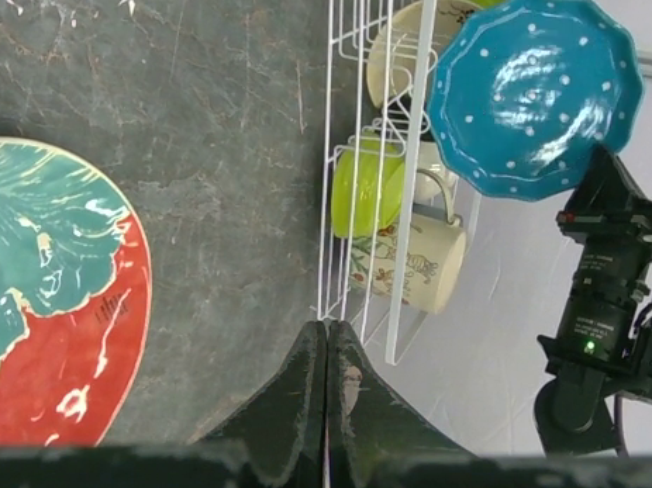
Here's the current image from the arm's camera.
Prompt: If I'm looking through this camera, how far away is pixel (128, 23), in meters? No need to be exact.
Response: Around 0.35 meters

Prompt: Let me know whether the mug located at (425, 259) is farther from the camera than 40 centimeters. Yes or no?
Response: Yes

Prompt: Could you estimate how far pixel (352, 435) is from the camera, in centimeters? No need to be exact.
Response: Around 8 centimeters

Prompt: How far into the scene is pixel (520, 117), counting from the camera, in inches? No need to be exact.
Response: Around 23 inches

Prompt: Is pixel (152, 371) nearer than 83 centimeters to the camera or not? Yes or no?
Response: Yes

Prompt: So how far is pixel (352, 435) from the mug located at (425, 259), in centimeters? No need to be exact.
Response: Around 57 centimeters

